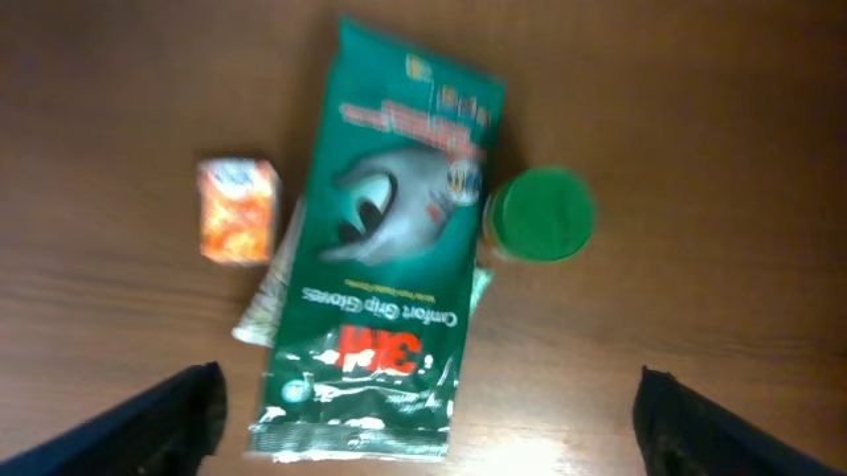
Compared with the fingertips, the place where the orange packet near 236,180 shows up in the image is higher.
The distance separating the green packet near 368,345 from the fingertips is 20.4 centimeters.
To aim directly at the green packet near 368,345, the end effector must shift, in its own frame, down.
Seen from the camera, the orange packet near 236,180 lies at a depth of 32.2 centimeters.
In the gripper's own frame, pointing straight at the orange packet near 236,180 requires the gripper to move down.
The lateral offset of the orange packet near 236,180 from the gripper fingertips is 14.0 centimeters to the left.
